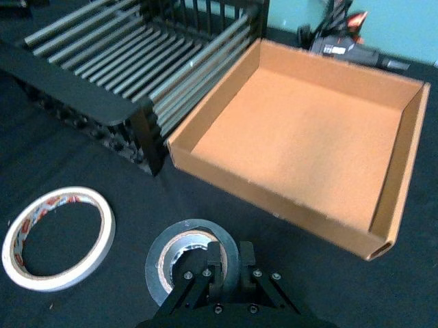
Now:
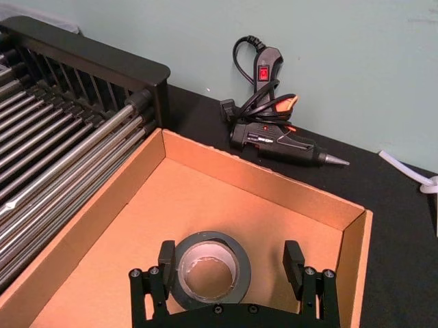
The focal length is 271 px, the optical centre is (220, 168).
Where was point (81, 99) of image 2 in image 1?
[190, 27]
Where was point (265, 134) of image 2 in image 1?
[339, 44]
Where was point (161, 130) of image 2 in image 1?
[260, 41]
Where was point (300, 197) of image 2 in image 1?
[368, 84]
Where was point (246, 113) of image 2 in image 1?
[324, 27]
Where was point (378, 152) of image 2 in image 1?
[432, 64]
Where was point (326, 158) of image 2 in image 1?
[389, 63]
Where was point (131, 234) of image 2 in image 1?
[242, 112]
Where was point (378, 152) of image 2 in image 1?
[433, 64]
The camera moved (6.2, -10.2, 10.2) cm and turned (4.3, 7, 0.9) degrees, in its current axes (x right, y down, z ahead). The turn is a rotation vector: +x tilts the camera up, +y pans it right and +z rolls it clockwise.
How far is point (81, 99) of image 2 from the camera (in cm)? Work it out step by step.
Same point in image 1: (190, 27)
Lens distortion: small
Without the rotation = (190, 27) rotated by (-4.3, -7, -0.9) degrees = (155, 50)
Parallax in x = 155 - 81 = 74 px
Pixels from centre = 155 - 220 = -65 px
Depth = (focal length × move right - pixels from centre × move ahead) / parallax = (271 × 6.2 - (-65) × 10.2) / 74 = (1680.2 - (-663)) / 74 = 2343.2 / 74 = 31.7 cm
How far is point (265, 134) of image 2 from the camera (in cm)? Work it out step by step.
Same point in image 1: (339, 44)
Lens distortion: small
Without the rotation = (339, 44) rotated by (-4.3, -7, -0.9) degrees = (297, 71)
Parallax in y = 71 - 134 = -63 px
Pixels from centre = 71 - 168 = -97 px
Depth = (focal length × move down - pixels from centre × move ahead) / parallax = (271 × (-10.2) - (-97) × 10.2) / (-63) = (-2764.2 - (-989.4)) / (-63) = -1774.8 / (-63) = 28.2 cm
